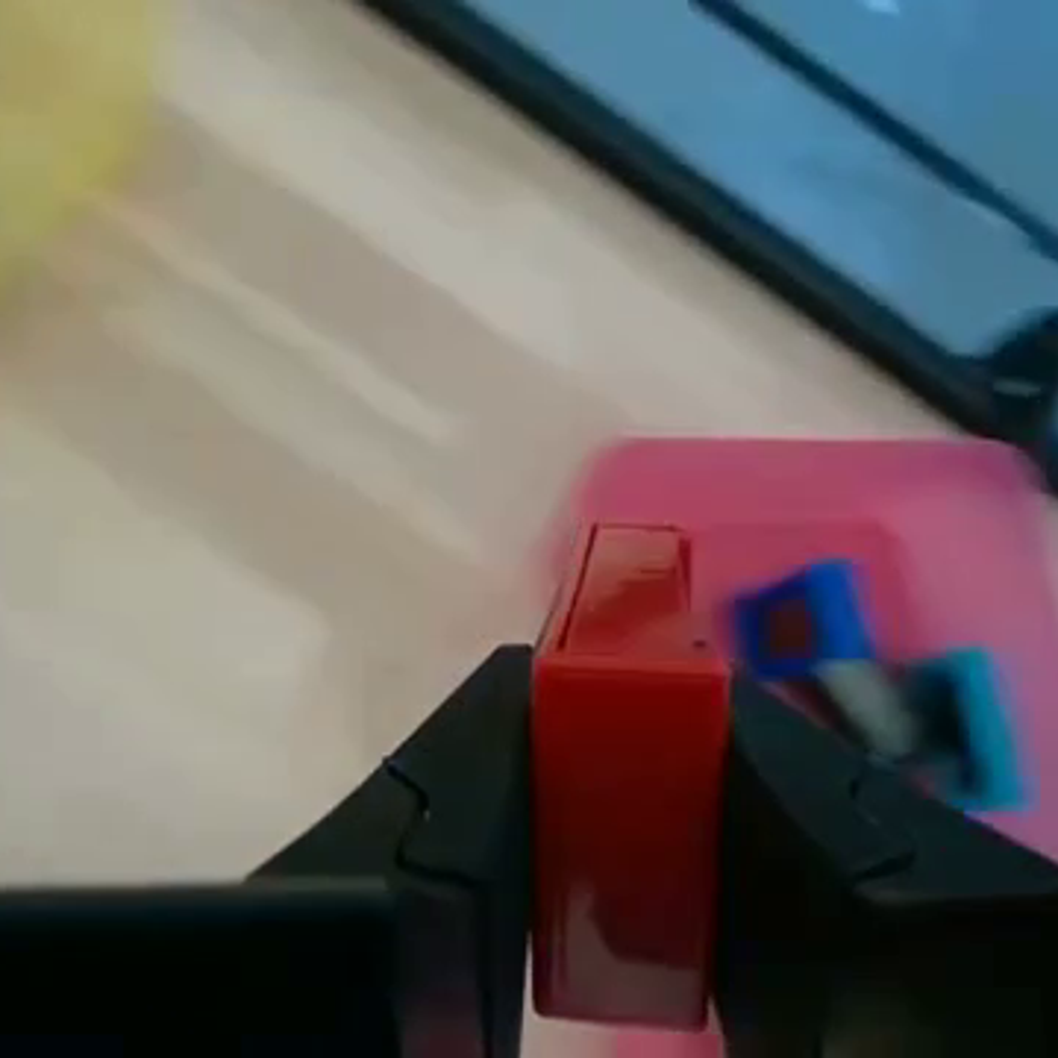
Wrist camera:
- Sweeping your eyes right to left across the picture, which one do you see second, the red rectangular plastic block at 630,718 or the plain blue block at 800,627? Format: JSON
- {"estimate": "the red rectangular plastic block"}
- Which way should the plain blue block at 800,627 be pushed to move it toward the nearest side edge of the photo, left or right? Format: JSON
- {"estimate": "right"}
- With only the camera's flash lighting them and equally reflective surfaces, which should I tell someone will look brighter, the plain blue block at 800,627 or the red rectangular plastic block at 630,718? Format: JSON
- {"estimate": "the red rectangular plastic block"}
